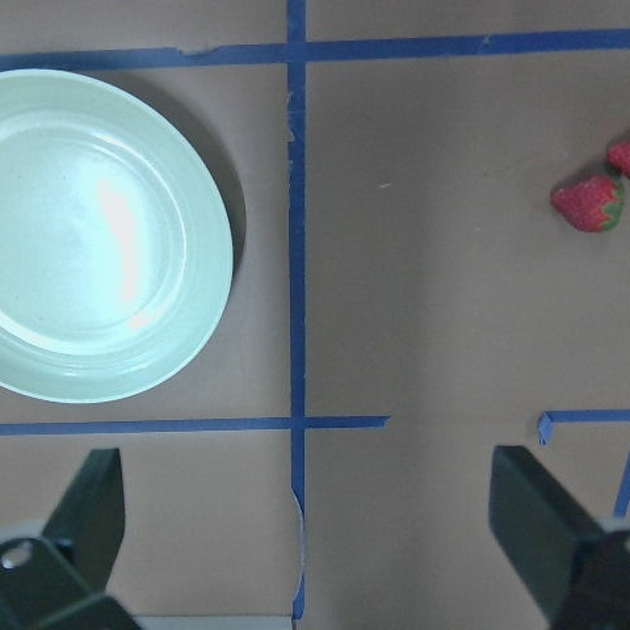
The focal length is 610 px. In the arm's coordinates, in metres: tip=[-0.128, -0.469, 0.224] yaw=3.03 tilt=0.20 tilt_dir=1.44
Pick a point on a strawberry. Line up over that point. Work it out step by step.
Strawberry: pixel (589, 204)
Spot straight below the gripper: (288, 229)
Error right in the image: about 0.162 m
Error up in the image: about 0.018 m
Image right, in the arm's axes = (cos(yaw), sin(yaw)) = (cos(3.03), sin(3.03)) = (-0.994, 0.111)
Image up, in the arm's axes = (-sin(yaw), cos(yaw)) = (-0.111, -0.994)
Move = error right * image right + error up * image up = 0.162 * (-0.994, 0.111) + 0.018 * (-0.111, -0.994) = (-0.163, 0.000) m
New position = tip + move = (-0.128, -0.469) + (-0.163, 0.000) = (-0.291, -0.469) m
Distance to move = sqrt((-0.163)^2 + 0.000^2) = 0.163 m
Lined up already (within 0.02 m)? 0.163 >= 0.02, so no
